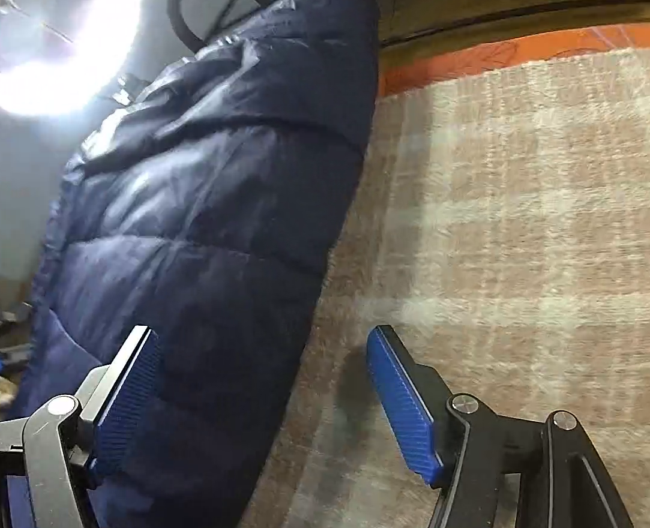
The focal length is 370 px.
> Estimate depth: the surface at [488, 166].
The camera is 14 centimeters from the surface at [488, 166].
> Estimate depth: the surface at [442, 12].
The camera is 69 centimeters from the surface at [442, 12].
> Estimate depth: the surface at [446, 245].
The camera is 14 centimeters from the surface at [446, 245].
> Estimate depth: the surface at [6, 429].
The camera is 6 centimeters from the surface at [6, 429].
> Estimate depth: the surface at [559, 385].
The camera is 10 centimeters from the surface at [559, 385].
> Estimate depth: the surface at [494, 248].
The camera is 13 centimeters from the surface at [494, 248].
